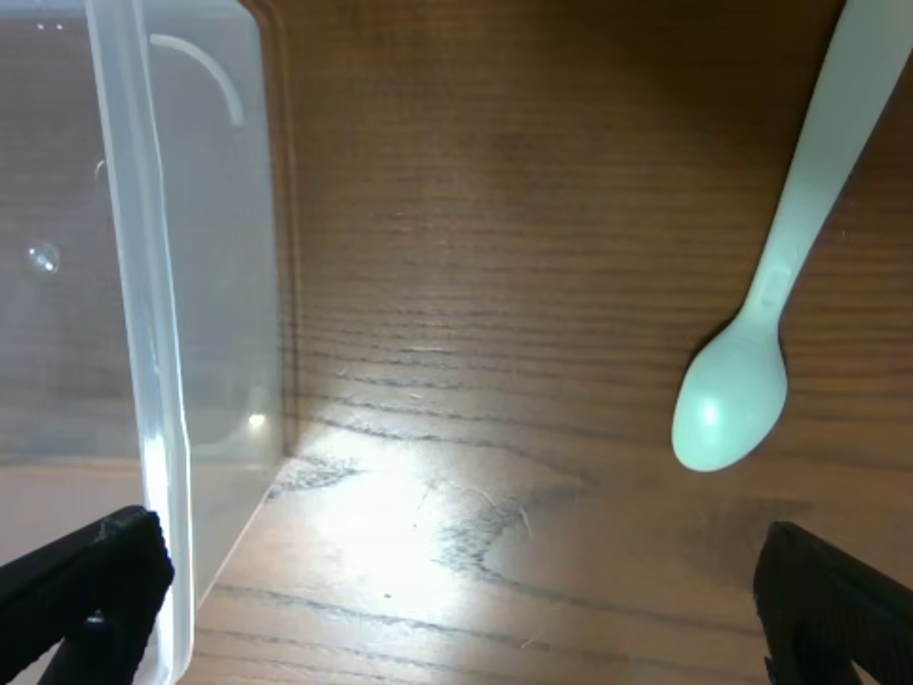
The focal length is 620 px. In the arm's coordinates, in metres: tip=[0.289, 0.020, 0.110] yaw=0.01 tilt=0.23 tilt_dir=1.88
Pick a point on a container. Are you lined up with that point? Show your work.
Container: at (67, 383)
Going straight down, the gripper lands at: (478, 366)
Gap right in the image ≈ -0.154 m
Gap up in the image ≈ -0.010 m
Image right, in the arm's axes = (cos(yaw), sin(yaw)) = (cos(0.01), sin(0.01)) = (1.000, 0.010)
Image up, in the arm's axes = (-sin(yaw), cos(yaw)) = (-0.010, 1.000)
Move = gap right × image right + gap up × image up = -0.154 × (1.000, 0.010) + (-0.010) × (-0.010, 1.000) = (-0.154, -0.012) m
Target = tip + move = (0.289, 0.020) + (-0.154, -0.012) = (0.135, 0.008) m
Distance to move = √((-0.154)² + (-0.012)²) = 0.154 m
Lined up (within 0.02 m)? 0.154 ≥ 0.02, so no
